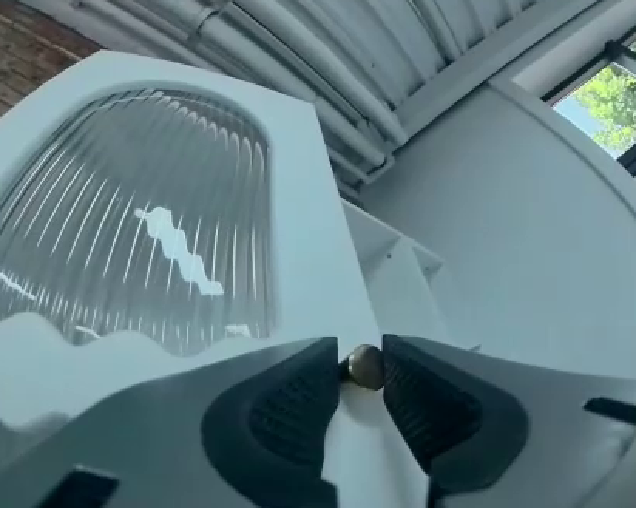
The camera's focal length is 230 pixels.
Along the camera's viewing axis, the surface at 442,67 is 106.9 cm out.
Along the camera's viewing axis, the surface at 363,34 is 92.9 cm out.
Along the camera's viewing axis, the surface at 474,94 is 99.8 cm out.
